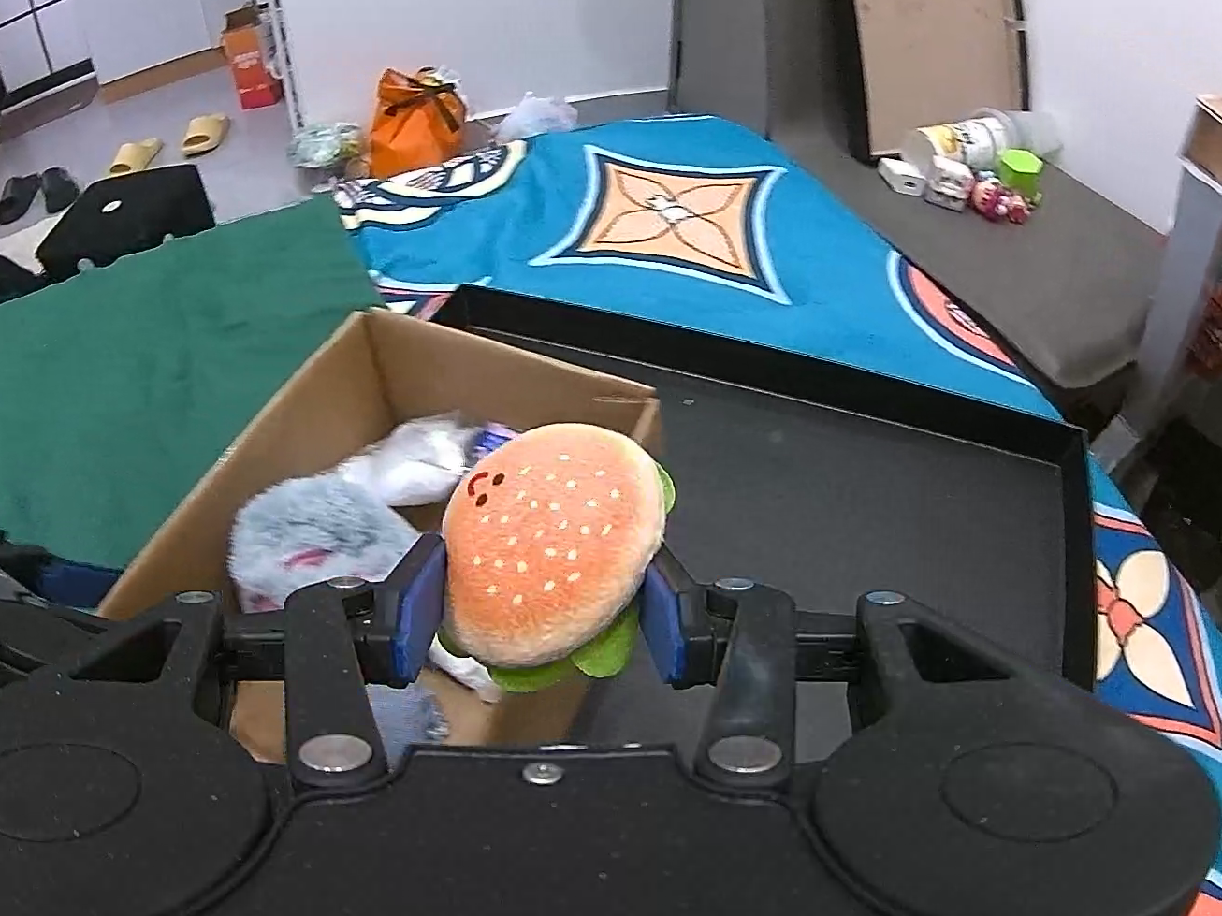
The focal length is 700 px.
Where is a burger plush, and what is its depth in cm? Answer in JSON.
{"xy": [556, 520], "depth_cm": 12.1}
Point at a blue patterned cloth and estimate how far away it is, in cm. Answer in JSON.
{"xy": [675, 221], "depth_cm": 52.3}
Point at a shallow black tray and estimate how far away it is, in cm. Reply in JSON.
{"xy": [831, 483], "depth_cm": 34.3}
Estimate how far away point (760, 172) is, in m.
0.563
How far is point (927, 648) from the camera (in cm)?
7.6
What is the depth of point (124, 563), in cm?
33.1
